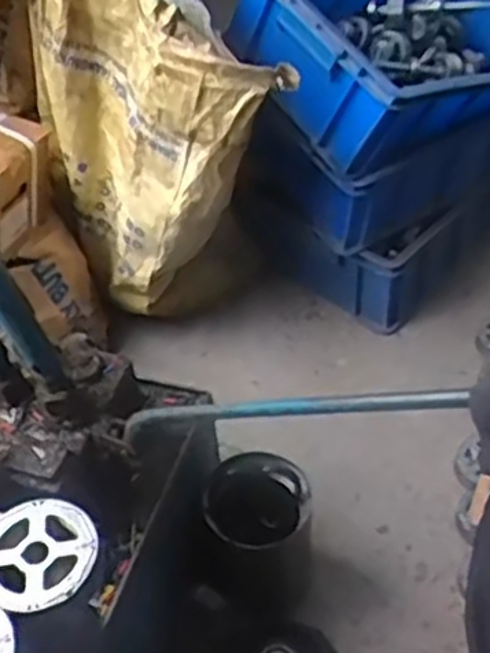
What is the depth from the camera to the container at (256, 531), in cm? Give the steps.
Opposite edges: (259, 452), (259, 607)
Real size parallel to the image plane ≈ 17.3 cm
Apparent size = 607 - 452 = 155 px
Focal length ≈ 850 px
Distance from the camera = focal length × real size / apparent size = 850 × 17.3 / 155 = 94.9 cm
